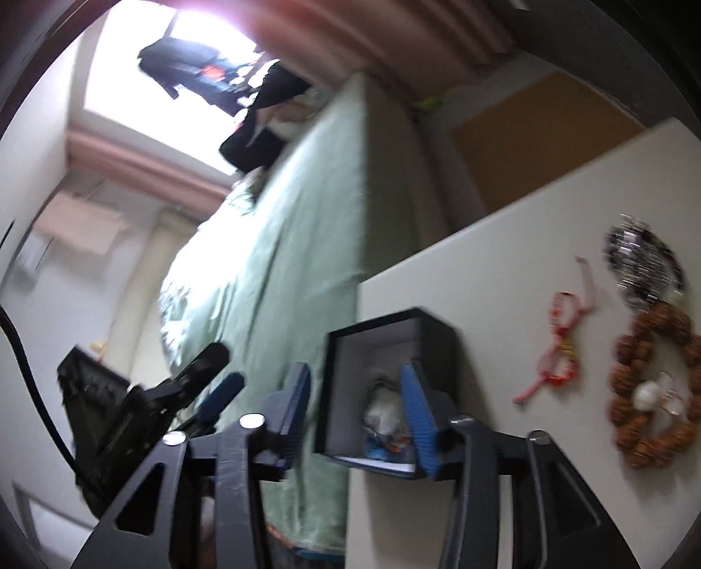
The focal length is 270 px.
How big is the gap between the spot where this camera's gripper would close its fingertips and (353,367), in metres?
0.125

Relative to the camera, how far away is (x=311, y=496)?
0.255m

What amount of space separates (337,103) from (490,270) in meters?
1.164

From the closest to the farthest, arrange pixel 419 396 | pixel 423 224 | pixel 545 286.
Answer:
pixel 419 396
pixel 545 286
pixel 423 224

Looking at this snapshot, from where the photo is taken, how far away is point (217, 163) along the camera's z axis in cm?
164.5

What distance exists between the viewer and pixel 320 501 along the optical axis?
0.796ft

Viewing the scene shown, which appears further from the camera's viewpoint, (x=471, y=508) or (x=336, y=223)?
(x=336, y=223)

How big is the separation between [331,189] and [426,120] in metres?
1.062

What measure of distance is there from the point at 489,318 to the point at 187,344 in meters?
0.952

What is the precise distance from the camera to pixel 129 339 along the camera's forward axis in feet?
5.015

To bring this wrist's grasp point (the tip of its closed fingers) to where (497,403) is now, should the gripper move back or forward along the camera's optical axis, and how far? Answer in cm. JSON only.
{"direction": "forward", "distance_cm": 3.2}

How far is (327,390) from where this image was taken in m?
0.226

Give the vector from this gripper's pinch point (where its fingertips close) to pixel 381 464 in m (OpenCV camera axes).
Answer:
(0.018, 0.076, 0.033)

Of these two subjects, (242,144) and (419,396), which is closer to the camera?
(419,396)

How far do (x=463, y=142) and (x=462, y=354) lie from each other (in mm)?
1057

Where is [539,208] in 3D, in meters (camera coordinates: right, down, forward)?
(0.155, -0.078, 0.179)

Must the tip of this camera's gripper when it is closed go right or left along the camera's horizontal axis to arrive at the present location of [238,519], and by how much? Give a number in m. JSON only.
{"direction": "left", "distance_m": 0.027}

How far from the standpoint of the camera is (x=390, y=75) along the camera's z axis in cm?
104.6

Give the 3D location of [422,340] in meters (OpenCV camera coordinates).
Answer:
(0.043, 0.025, 0.166)

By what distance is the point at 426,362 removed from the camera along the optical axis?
162mm

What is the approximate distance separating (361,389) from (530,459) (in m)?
0.199

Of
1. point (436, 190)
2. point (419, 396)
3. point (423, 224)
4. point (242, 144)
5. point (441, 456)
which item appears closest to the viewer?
point (441, 456)

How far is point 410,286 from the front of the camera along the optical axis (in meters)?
0.271

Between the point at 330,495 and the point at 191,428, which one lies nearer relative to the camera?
the point at 191,428

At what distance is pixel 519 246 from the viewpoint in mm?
188

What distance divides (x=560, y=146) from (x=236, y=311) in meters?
1.162

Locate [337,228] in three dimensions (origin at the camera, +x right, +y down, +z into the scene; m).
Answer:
(-0.029, -0.127, 0.457)
